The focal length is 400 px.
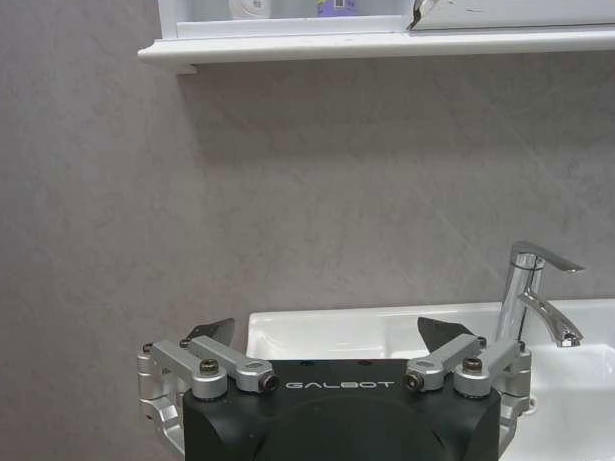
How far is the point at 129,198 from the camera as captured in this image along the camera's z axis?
0.586 meters

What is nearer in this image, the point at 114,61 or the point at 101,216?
the point at 114,61

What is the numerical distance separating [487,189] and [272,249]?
33.8cm

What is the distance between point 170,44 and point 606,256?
0.703 m

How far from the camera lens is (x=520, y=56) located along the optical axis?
54.3 cm

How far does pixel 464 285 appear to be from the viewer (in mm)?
636

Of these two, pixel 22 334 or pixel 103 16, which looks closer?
pixel 103 16

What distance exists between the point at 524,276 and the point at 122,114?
601mm

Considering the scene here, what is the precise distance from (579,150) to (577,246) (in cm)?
15.2

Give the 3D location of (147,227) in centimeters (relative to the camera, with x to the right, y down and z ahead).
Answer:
(-24.4, -0.5, 59.9)

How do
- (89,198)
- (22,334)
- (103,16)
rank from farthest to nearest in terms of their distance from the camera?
(22,334)
(89,198)
(103,16)

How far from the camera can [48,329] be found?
647 millimetres

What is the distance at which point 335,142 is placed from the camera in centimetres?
56.8

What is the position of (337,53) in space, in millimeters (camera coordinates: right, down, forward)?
(33, -195, 434)

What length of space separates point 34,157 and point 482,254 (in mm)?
690

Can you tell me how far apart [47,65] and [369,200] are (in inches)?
19.13

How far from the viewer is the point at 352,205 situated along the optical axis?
1.951 feet

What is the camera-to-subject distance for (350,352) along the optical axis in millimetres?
604

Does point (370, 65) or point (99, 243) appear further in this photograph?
point (99, 243)

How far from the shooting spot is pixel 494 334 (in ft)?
2.048

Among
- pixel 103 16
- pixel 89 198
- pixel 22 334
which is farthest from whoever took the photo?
pixel 22 334

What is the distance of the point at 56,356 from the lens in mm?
662

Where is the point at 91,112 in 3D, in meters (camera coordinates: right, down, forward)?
(-0.304, -0.166, 0.552)
